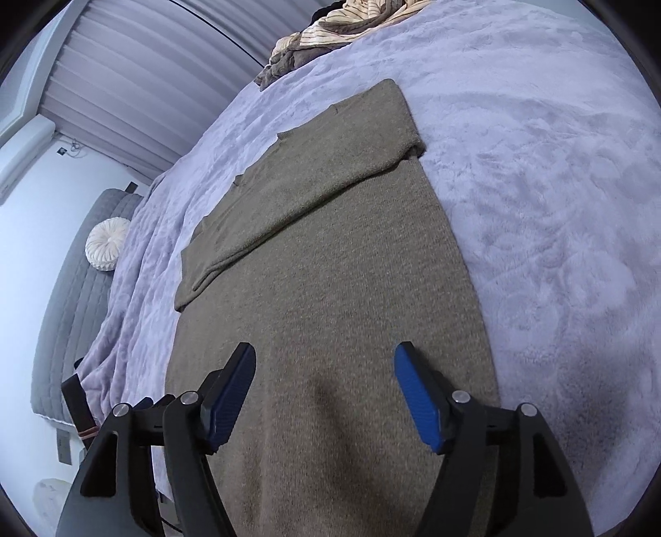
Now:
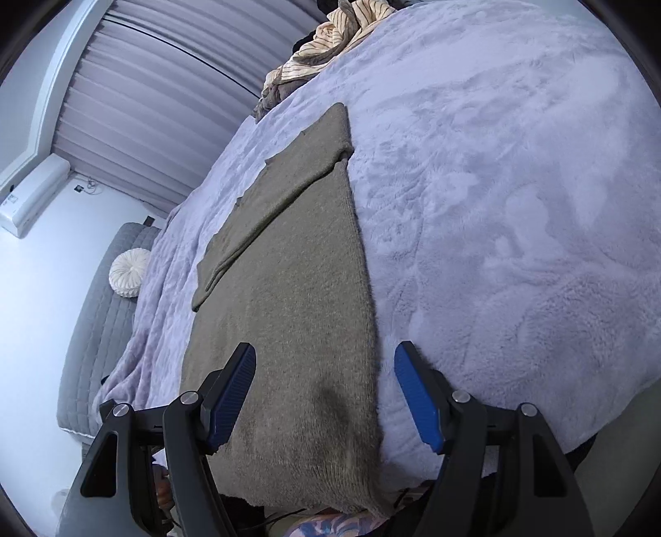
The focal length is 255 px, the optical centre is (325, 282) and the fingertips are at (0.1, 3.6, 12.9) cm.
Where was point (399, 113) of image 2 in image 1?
[499, 119]
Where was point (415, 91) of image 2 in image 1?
[519, 97]
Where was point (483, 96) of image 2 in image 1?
[617, 150]
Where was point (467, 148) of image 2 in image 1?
[618, 223]
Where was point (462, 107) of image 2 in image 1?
[597, 152]
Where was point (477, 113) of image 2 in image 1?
[620, 175]
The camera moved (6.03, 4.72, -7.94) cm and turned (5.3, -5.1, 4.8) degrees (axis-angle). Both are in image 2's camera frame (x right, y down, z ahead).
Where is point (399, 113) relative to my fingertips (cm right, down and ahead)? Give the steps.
Same point in image 1: (499, 119)
Lens distortion: too large to triangulate
Estimated depth ≈ 21.1 cm
Right of the camera ≈ 7.5 cm
Down from the camera ≈ -17.2 cm
From the fingertips = (right, down, depth) - fingertips = (7.5, -17.2, 21.1) - (0.1, 3.6, 12.9) = (7.4, -20.8, 8.2) cm
Would closing now pinch that exact spot? no
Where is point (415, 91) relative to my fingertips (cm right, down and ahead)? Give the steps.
Same point in image 1: (519, 97)
Lens distortion: too large to triangulate
Estimated depth ≈ 19.8 cm
Right of the camera ≈ 9.4 cm
Down from the camera ≈ -20.0 cm
From the fingertips = (right, down, depth) - fingertips = (9.4, -20.0, 19.8) - (0.1, 3.6, 12.9) = (9.3, -23.6, 6.9) cm
Would closing now pinch that exact spot? no
